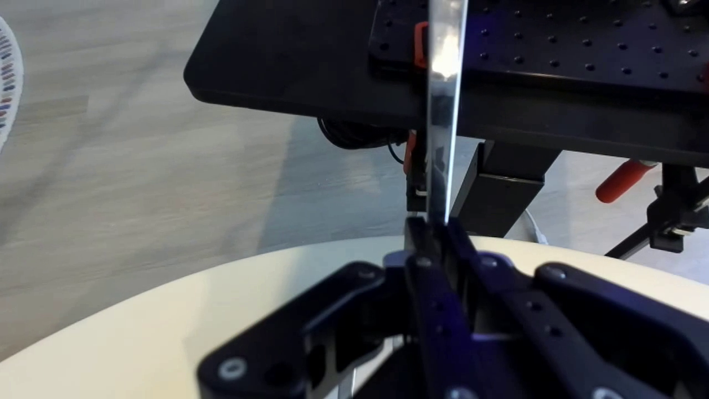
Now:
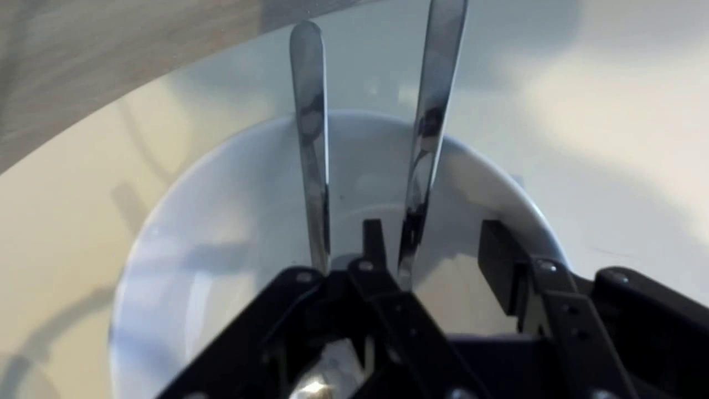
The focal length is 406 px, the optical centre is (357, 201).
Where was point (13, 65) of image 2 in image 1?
[46, 183]
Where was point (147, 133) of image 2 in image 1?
[222, 297]
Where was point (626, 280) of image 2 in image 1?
on the gripper
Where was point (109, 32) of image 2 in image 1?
[142, 171]
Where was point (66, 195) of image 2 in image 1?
[149, 335]
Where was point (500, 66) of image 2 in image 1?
hidden
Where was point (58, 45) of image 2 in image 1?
[94, 174]
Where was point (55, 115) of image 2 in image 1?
[67, 232]
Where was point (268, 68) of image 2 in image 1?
[317, 267]
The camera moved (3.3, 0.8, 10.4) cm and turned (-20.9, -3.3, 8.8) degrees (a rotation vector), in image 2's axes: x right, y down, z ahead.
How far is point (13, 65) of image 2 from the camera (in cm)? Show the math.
Same point in image 1: (46, 183)
Lens distortion: small
With the camera's turn undone = (46, 183) rotated by (20.9, 3.3, -8.8) degrees = (53, 79)
Disparity in x = 53 - 13 = 40 px
Pixels from centre = 53 - 357 = -304 px
Depth = (focal length * move right - pixels from centre * move ahead) / disparity = (406 * 3.3 - (-304) * 10.4) / 40 = (1339.8 - (-3161.6)) / 40 = 4501.4 / 40 = 112.5 cm
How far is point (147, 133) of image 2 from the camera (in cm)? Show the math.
Same point in image 1: (222, 297)
Lens distortion: small
With the camera's turn undone = (222, 297) rotated by (20.9, 3.3, -8.8) degrees = (255, 164)
Disparity in x = 255 - 147 = 108 px
Pixels from centre = 255 - 357 = -102 px
Depth = (focal length * move right - pixels from centre * move ahead) / disparity = (406 * 3.3 - (-102) * 10.4) / 108 = (1339.8 - (-1060.8)) / 108 = 2400.6 / 108 = 22.2 cm
